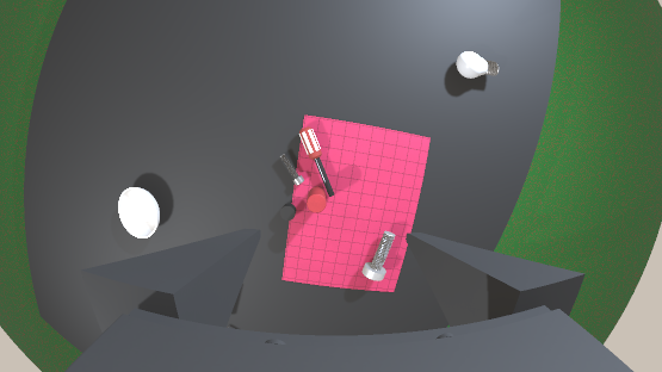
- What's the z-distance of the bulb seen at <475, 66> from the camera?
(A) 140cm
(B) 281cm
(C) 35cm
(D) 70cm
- C
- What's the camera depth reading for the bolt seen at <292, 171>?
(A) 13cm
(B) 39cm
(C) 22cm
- B
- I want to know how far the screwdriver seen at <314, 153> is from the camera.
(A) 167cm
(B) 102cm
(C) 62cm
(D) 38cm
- D
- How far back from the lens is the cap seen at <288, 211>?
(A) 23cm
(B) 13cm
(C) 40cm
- C
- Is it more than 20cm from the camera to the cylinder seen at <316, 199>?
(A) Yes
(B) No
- A
